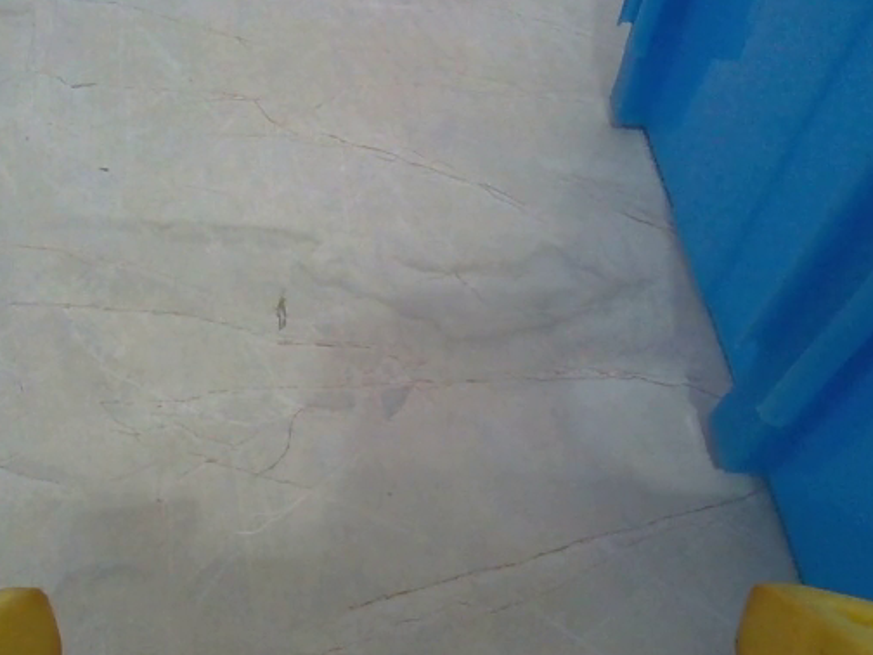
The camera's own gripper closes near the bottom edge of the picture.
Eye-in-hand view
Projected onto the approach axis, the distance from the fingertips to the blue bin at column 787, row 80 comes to 90mm.
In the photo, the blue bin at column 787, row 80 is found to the right of the gripper.
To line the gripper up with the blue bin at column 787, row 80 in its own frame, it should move 85mm right and 64mm up.
